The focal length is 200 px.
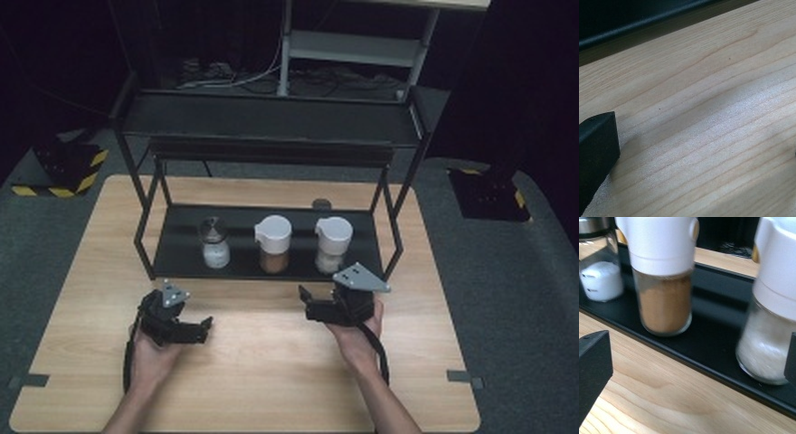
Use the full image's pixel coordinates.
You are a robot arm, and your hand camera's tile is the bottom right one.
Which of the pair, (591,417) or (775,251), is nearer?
(775,251)

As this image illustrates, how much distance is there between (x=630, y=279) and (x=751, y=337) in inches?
8.97

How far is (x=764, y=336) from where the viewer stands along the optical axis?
141 millimetres

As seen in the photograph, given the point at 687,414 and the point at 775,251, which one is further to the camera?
the point at 687,414

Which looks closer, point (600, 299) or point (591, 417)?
point (591, 417)

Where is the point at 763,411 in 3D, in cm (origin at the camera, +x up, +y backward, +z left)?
(-7.1, -16.6, -6.3)

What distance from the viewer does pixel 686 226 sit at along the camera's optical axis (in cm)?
14.7

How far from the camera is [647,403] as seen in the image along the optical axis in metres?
0.17

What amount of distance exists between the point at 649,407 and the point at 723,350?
91mm

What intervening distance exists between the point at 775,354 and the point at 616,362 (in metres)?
0.15

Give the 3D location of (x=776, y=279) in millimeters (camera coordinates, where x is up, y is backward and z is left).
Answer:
(26, -114, -51)

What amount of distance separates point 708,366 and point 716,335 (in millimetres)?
45

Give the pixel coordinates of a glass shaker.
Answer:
[594, 259]

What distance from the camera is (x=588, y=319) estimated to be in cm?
25.0

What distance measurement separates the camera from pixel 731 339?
0.705ft

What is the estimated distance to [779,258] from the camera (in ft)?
0.36

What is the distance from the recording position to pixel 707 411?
0.539 feet

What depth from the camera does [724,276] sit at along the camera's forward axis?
314 mm
